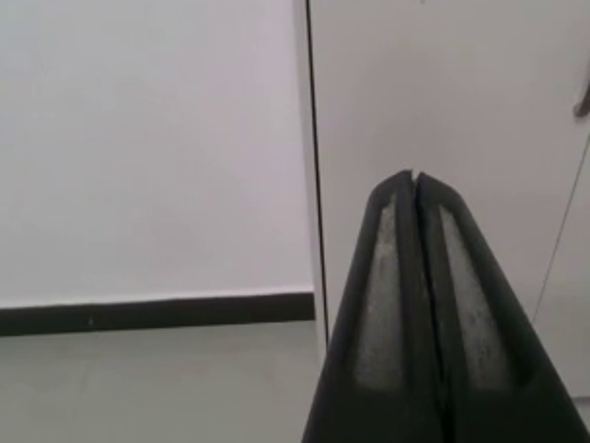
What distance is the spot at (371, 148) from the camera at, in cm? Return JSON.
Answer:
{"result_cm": 57.9}
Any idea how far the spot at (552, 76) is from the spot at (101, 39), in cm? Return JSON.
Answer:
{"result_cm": 56.9}
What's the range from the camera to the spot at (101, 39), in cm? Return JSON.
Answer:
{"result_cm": 84.1}
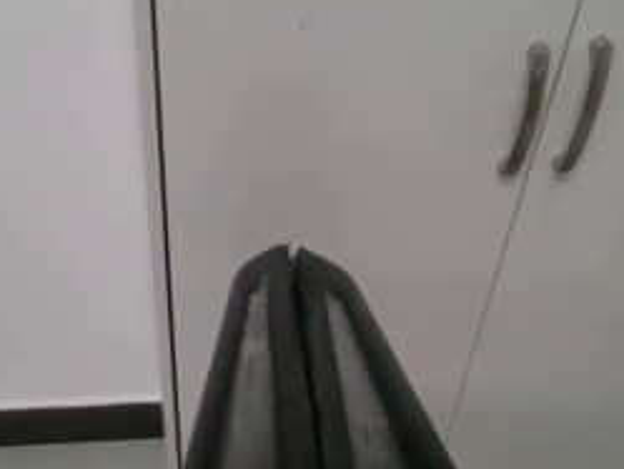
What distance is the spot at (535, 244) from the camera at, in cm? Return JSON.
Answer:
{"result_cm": 66.5}
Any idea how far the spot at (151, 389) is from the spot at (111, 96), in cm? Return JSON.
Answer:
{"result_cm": 45.6}
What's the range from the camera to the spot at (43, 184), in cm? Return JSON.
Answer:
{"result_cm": 89.3}
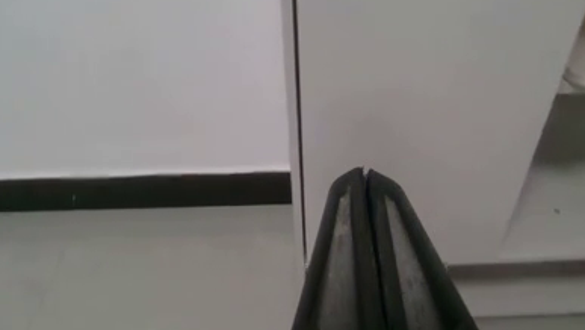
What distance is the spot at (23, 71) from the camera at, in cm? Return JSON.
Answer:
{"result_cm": 80.9}
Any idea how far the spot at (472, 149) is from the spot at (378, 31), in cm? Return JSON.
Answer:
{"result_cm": 17.8}
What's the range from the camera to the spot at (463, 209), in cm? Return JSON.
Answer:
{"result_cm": 59.1}
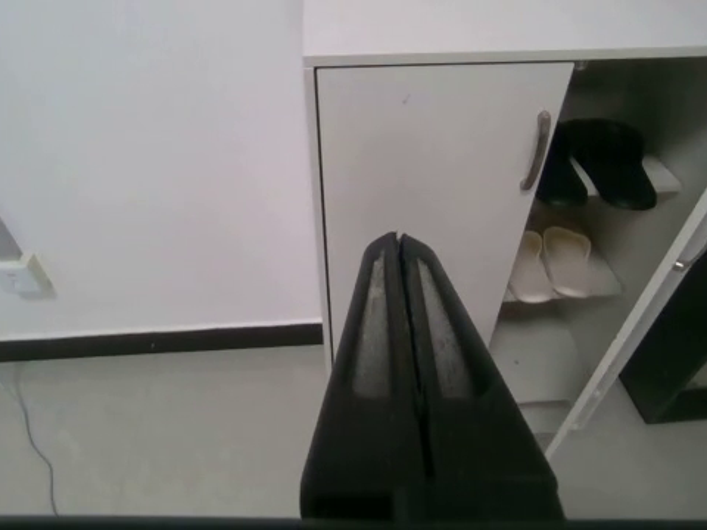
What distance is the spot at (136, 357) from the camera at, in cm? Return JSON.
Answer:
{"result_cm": 118.7}
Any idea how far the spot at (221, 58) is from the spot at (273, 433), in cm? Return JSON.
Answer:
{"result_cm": 75.6}
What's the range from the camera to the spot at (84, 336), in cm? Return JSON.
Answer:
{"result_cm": 114.0}
